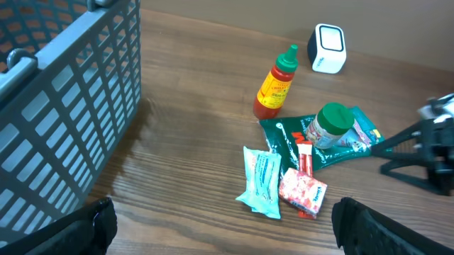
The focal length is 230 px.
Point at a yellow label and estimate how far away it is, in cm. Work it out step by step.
Pixel: (273, 91)
Opposite edges: (261, 86), (285, 97)
Span in the image = sqrt((285 - 261)^2 + (97 - 86)^2) = 26 px
Actual span ≈ 5.4 cm
Distance = focal length * actual span / span in the image = 230 * 5.4 / 26 = 47.8 cm
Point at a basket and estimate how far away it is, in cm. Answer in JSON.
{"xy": [69, 39], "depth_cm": 18.8}
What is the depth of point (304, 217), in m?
0.414
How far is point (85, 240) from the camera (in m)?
0.077
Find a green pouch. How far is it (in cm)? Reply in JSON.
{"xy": [284, 129], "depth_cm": 50.4}
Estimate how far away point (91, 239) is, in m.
0.080
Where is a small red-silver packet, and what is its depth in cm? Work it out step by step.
Pixel: (301, 190)
Opposite edges: (282, 180), (322, 201)
Span in the image = sqrt((322 - 282)^2 + (201 - 180)^2) = 45 px
Actual span ≈ 7.5 cm
Distance = focal length * actual span / span in the image = 230 * 7.5 / 45 = 38.3 cm
